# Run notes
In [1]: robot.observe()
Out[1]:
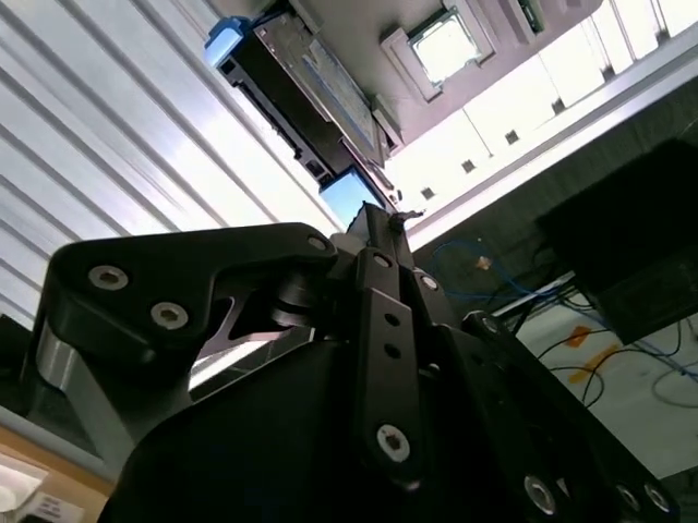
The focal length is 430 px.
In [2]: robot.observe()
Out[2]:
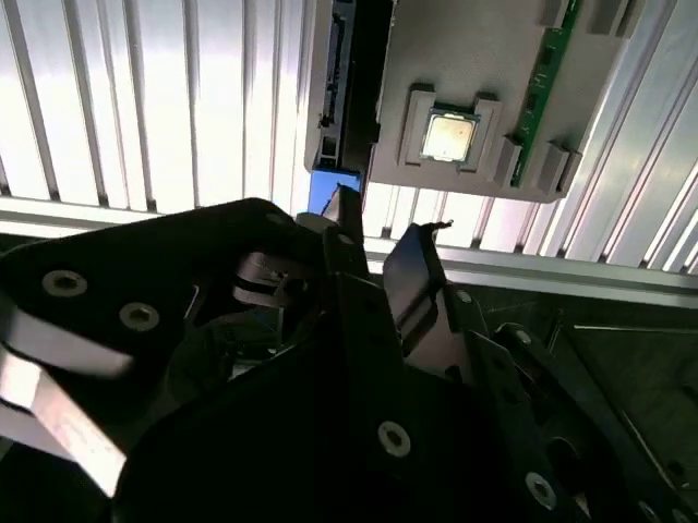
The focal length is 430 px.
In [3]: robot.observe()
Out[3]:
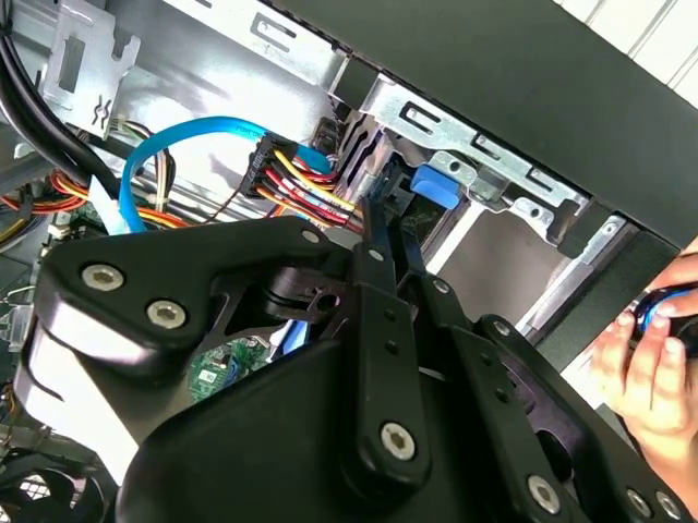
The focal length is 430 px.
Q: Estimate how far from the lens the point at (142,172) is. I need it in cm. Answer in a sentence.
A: Along the camera's viewing axis, the point at (142,172) is 29.5 centimetres out.
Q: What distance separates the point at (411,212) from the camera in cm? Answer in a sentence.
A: Seen from the camera, the point at (411,212) lies at a depth of 15.9 centimetres.
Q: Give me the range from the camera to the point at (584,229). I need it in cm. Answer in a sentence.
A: In camera coordinates, the point at (584,229) has a depth of 14.7 centimetres.
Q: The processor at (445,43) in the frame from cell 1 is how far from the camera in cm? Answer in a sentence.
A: From the lens, the processor at (445,43) in the frame from cell 1 is about 28.8 centimetres away.
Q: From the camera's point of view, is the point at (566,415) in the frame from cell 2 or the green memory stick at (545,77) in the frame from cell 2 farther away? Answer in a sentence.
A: Seen from the camera, of the green memory stick at (545,77) in the frame from cell 2 and the point at (566,415) in the frame from cell 2 the further one is the green memory stick at (545,77) in the frame from cell 2.
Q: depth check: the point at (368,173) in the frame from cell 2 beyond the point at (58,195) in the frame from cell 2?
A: no
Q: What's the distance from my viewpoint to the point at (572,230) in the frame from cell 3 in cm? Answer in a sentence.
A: The range from the camera to the point at (572,230) in the frame from cell 3 is 14.8 centimetres.
